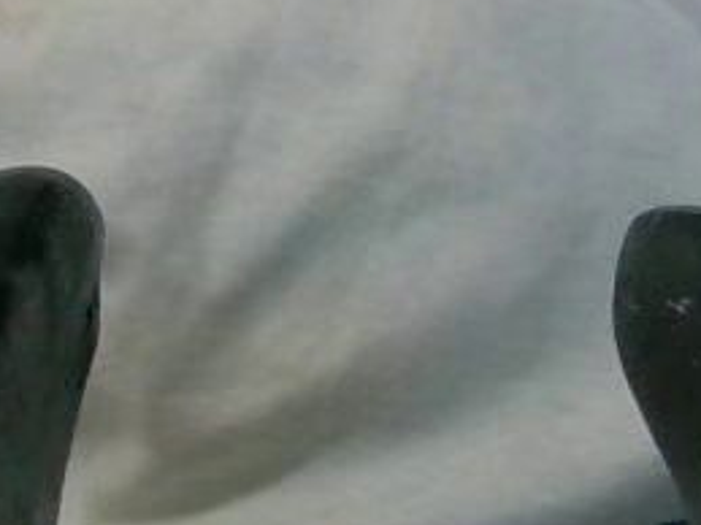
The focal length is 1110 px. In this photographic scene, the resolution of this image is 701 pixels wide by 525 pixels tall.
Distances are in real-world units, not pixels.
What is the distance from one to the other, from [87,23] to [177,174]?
0.114ft

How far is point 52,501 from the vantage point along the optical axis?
9.0cm

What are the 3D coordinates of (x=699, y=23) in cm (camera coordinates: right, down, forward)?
(5.7, -3.9, 18.0)

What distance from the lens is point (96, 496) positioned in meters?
0.191

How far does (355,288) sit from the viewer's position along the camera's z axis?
0.569 ft

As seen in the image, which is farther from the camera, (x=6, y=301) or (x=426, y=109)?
(x=426, y=109)

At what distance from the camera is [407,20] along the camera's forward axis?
18.2cm

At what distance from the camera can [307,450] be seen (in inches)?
6.94

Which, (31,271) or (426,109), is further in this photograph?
(426,109)

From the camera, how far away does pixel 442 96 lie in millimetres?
177

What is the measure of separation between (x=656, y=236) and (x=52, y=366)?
0.183 feet

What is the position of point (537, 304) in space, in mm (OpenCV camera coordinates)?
(28, 6, 169)

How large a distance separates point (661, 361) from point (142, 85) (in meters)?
0.111

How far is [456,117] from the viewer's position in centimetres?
17.6

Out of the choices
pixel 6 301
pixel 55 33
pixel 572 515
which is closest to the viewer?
pixel 6 301

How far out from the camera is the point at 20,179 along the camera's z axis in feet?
0.325

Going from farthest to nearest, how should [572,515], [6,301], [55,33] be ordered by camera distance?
[55,33], [572,515], [6,301]

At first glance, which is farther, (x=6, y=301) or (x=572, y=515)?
(x=572, y=515)

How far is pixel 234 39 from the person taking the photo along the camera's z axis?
0.184 meters

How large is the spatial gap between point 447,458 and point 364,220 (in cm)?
3.8

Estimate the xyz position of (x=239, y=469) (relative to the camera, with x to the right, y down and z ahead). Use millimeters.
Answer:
(-18, 33, 180)

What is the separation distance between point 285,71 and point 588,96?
4.9 centimetres

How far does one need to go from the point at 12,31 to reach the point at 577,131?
0.100m
